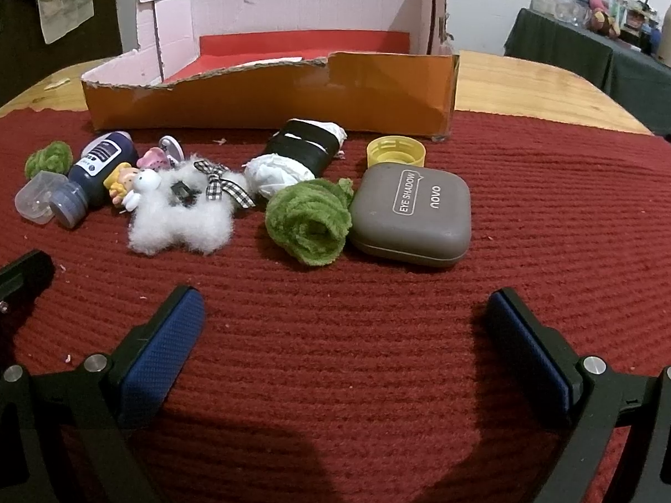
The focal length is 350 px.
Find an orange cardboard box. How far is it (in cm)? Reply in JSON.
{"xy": [372, 62], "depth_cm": 17.5}
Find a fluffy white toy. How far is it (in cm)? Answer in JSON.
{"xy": [162, 223], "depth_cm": 13.2}
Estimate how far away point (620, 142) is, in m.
0.237
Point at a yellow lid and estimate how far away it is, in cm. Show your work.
Location: (394, 148)
Edge pixels: (367, 151), (425, 151)
Span in pixels = 425 - 367 = 58 px
True span: about 3.1 cm
Distance = focal length * true span / span in pixels = 350 * 3.1 / 58 = 18.7 cm
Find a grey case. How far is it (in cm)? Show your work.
Location: (408, 213)
Edge pixels: (351, 203), (471, 224)
Span in pixels = sqrt((471 - 351)^2 + (224 - 203)^2) = 122 px
True span: about 4.7 cm
Distance = focal length * true span / span in pixels = 350 * 4.7 / 122 = 13.5 cm
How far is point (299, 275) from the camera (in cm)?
12.9
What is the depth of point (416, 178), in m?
0.145
